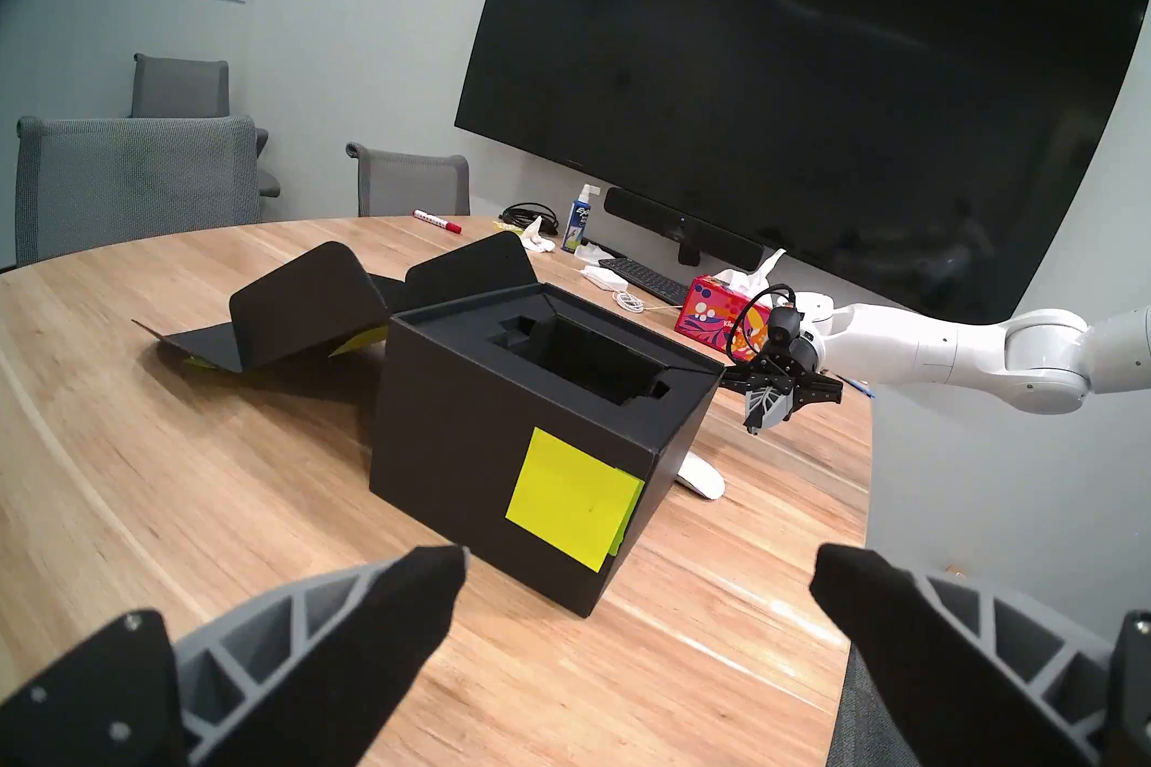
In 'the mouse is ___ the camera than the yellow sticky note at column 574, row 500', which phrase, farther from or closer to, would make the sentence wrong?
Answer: closer to
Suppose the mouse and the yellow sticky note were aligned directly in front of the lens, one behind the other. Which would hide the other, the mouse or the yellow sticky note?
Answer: the yellow sticky note
